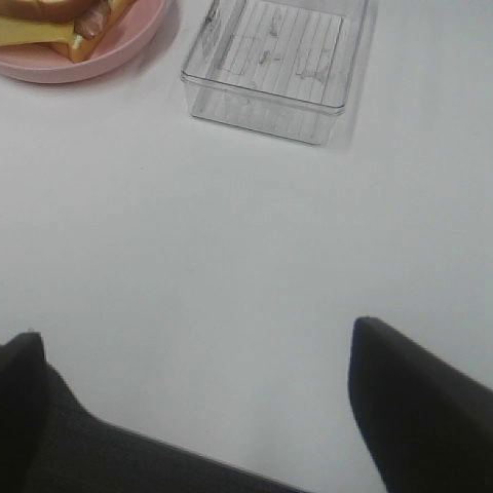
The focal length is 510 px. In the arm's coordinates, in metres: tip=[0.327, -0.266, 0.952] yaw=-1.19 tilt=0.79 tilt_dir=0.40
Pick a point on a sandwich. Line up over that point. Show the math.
Sandwich: pixel (71, 26)
Where the gripper would land: (186, 423)
Error right in the picture ≈ -0.102 m
Error up in the picture ≈ 0.335 m
Picture right, in the arm's axes = (cos(yaw), sin(yaw)) = (cos(-1.19), sin(-1.19)) = (0.372, -0.928)
Picture up, in the arm's axes = (-sin(yaw), cos(yaw)) = (0.928, 0.372)
Move = error right × picture right + error up × picture up = -0.102 × (0.372, -0.928) + 0.335 × (0.928, 0.372) = (0.273, 0.219) m
Goal = tip + move = (0.327, -0.266) + (0.273, 0.219) = (0.600, -0.047) m
Length of the move = √(0.273² + 0.219²) = 0.350 m
Lined up to begin with (within 0.02 m)? 0.350 ≥ 0.02, so no
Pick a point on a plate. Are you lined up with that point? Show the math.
Plate: pixel (37, 64)
Where the gripper would land: (186, 423)
Error right in the picture ≈ -0.136 m
Error up in the picture ≈ 0.313 m
Picture right, in the arm's axes = (cos(yaw), sin(yaw)) = (cos(-1.19), sin(-1.19)) = (0.372, -0.928)
Picture up, in the arm's axes = (-sin(yaw), cos(yaw)) = (0.928, 0.372)
Move = error right × picture right + error up × picture up = -0.136 × (0.372, -0.928) + 0.313 × (0.928, 0.372) = (0.240, 0.243) m
Goal = tip + move = (0.327, -0.266) + (0.240, 0.243) = (0.567, -0.023) m
Length of the move = √(0.240² + 0.243²) = 0.342 m
Lined up (within 0.02 m)? 0.342 ≥ 0.02, so no
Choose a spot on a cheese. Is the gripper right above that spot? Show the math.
Cheese: pixel (5, 31)
Where the gripper would land: (186, 423)
Error right in the picture ≈ -0.163 m
Error up in the picture ≈ 0.336 m
Picture right, in the arm's axes = (cos(yaw), sin(yaw)) = (cos(-1.19), sin(-1.19)) = (0.372, -0.928)
Picture up, in the arm's axes = (-sin(yaw), cos(yaw)) = (0.928, 0.372)
Move = error right × picture right + error up × picture up = -0.163 × (0.372, -0.928) + 0.336 × (0.928, 0.372) = (0.251, 0.276) m
Goal = tip + move = (0.327, -0.266) + (0.251, 0.276) = (0.578, 0.010) m
Length of the move = √(0.251² + 0.276²) = 0.373 m
Lined up (within 0.02 m)? 0.373 ≥ 0.02, so no
